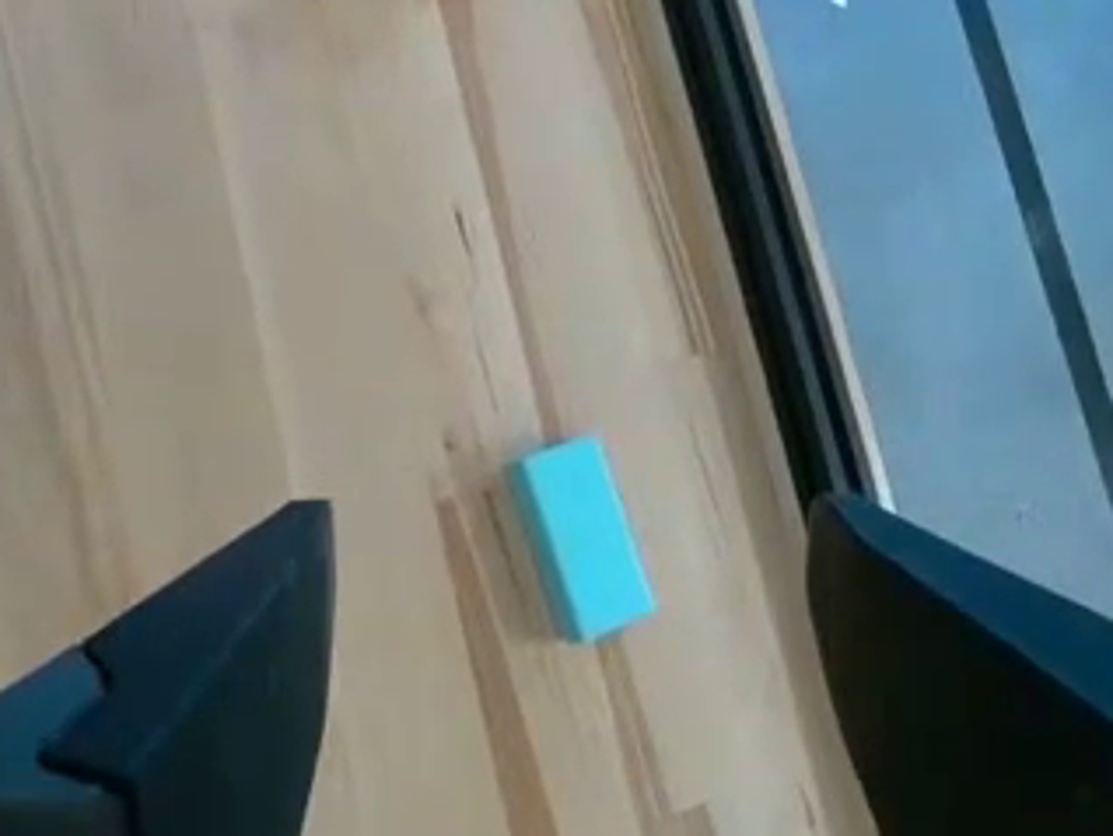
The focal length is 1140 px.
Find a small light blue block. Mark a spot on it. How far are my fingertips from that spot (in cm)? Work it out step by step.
Where the fingertips would meet: pixel (587, 539), depth ≈ 10.9 cm
Small light blue block: pixel (582, 540), depth ≈ 36.2 cm
Forward = object depth − fingertip depth = 36.2 − 10.9 = 25.3 cm
Right of the fingertips ≈ 2.3 cm
Down from the fingertips ≈ 4.3 cm
Distance = √(forward² + right² + down²) = √(25.3² + 2.3² + 4.3²) = 25.8 cm
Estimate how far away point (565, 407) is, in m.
0.387
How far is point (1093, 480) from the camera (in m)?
1.744
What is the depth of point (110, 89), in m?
0.346
